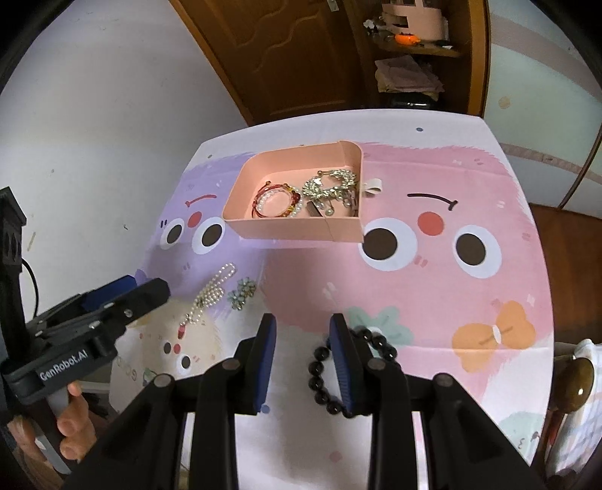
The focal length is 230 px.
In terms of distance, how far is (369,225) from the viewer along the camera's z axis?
10.41 inches

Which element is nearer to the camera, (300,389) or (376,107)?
(300,389)

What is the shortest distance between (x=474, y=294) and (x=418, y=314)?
6.9cm

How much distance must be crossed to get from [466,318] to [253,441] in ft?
0.84

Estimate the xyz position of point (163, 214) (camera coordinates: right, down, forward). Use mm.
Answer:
(-291, -69, 425)

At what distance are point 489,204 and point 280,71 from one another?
4.491 feet

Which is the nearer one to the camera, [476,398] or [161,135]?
[476,398]

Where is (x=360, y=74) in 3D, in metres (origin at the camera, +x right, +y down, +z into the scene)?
(0.335, -0.993, 1.036)

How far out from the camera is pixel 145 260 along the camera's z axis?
37.6cm

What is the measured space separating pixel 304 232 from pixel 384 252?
0.306 feet

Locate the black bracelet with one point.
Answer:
(316, 368)

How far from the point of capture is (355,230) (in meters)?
0.23

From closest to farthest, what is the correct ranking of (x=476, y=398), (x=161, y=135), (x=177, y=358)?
1. (x=476, y=398)
2. (x=177, y=358)
3. (x=161, y=135)

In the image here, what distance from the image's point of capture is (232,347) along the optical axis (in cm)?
24.0

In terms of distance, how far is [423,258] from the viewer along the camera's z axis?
8.86 inches

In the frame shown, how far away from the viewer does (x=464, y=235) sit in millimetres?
220

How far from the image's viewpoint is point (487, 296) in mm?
180

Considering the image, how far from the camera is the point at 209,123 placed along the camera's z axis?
1.14 m
